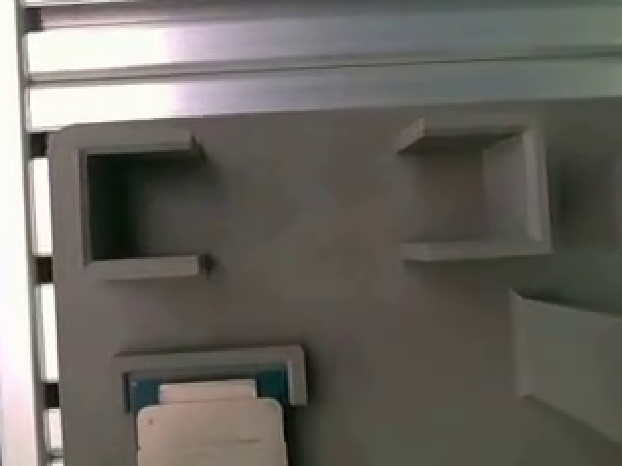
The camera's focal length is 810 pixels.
Query: What's the as-the-crow-flies distance from the point at x=531, y=264 to the point at x=426, y=460, in cm? Tell me briefly.
Result: roughly 7.0 centimetres
Query: How far is the point at x=13, y=250 from where the picture was taken, in cm? Tell me briefly.
Result: Around 25.0 centimetres.
Query: Kindly provide the distance between the point at x=13, y=250 and the point at x=357, y=116. Give it in cm. Tell me briefly.
Result: About 11.7 centimetres apart.
